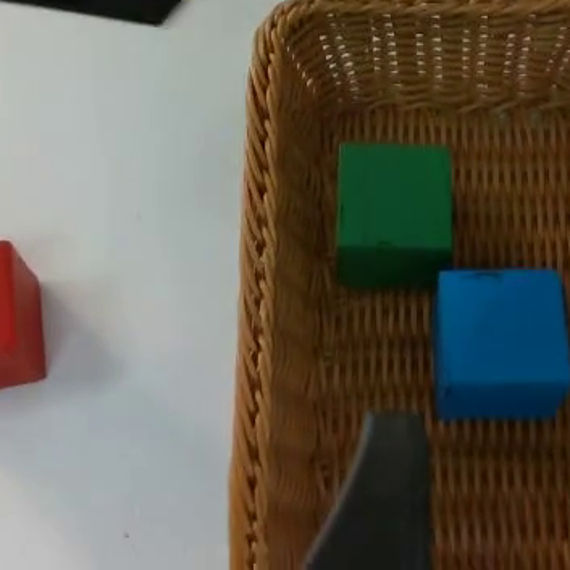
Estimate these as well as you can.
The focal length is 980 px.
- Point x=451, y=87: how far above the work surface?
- Its height is 2.2 centimeters.
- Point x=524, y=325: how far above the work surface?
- Its height is 6.4 centimeters.
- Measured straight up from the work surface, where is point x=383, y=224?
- Its height is 6.2 centimeters.
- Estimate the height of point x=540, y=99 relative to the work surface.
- Its height is 1.7 centimeters.
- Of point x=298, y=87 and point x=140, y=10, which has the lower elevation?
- It's point x=298, y=87.
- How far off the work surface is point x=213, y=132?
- Its height is 0.0 centimeters.
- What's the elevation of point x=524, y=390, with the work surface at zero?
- It's 5.5 centimeters up.
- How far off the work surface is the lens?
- It's 43.6 centimeters up.
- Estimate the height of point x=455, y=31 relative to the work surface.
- Its height is 5.4 centimeters.
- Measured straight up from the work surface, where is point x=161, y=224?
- Its height is 0.0 centimeters.
